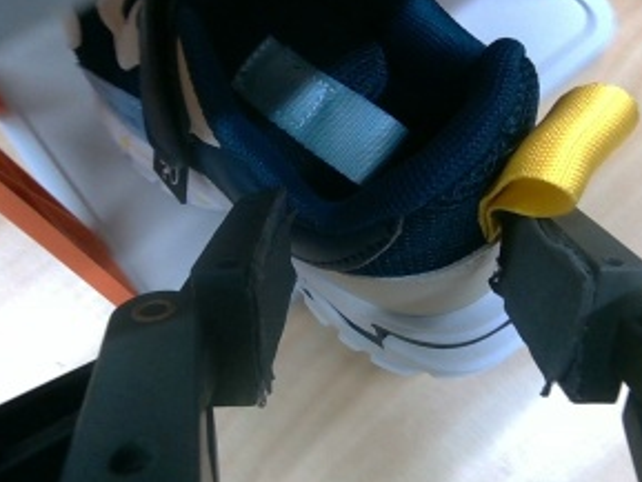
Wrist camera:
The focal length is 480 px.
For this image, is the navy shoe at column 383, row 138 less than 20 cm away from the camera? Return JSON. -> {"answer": true}
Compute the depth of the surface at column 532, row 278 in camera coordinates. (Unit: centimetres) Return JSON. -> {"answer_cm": 8.9}
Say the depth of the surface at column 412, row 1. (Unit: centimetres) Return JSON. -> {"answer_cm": 10.5}
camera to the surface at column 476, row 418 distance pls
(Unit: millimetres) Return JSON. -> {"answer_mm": 175}
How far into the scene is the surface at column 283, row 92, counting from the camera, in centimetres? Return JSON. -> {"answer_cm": 12.6}
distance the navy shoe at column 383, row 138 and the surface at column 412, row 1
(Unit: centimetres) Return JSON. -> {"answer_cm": 3.1}
